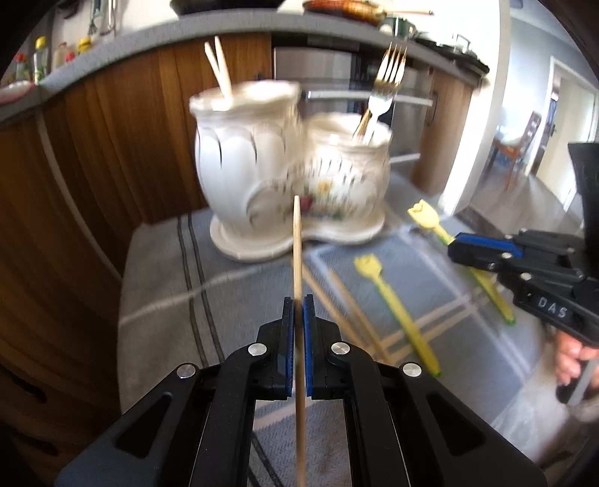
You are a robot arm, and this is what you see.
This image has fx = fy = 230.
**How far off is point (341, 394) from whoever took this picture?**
It's about 66mm away.

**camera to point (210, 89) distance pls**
I'd estimate 330mm.

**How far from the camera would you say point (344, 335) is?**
Close to 174mm.

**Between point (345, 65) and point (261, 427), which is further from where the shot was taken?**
Point (345, 65) is further away.

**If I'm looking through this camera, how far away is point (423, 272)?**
218mm, roughly.

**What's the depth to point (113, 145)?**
Its depth is about 288mm.

